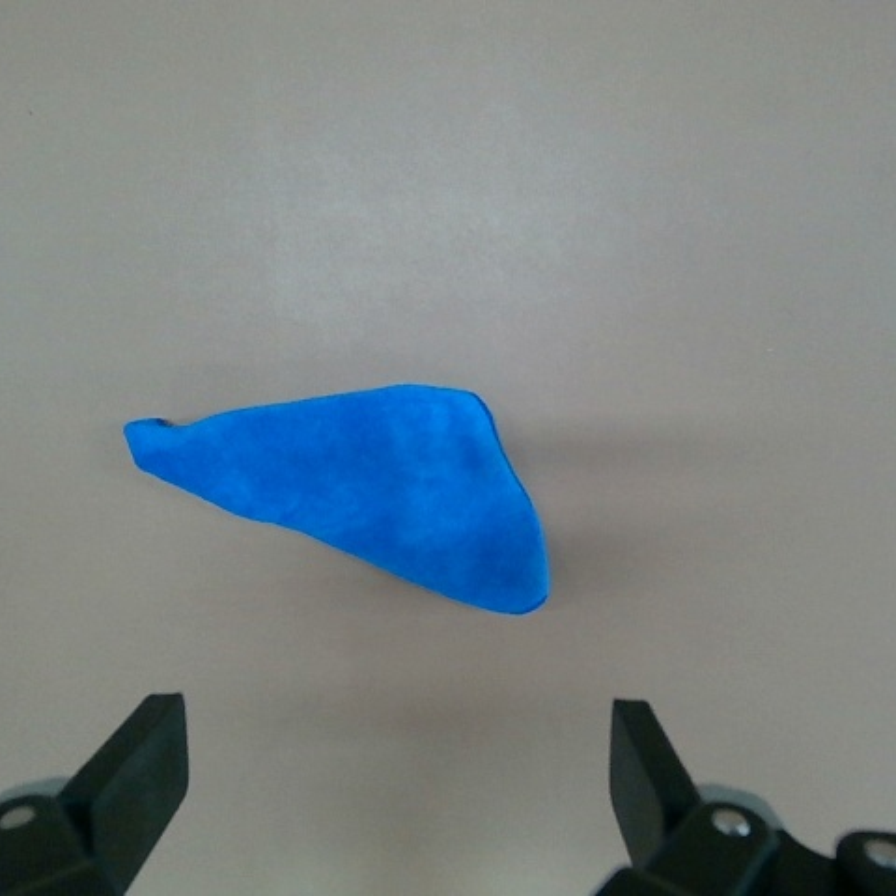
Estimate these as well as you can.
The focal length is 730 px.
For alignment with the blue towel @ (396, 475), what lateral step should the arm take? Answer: 2.6cm to the left.
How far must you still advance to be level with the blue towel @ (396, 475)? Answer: Roughly 35.9cm.
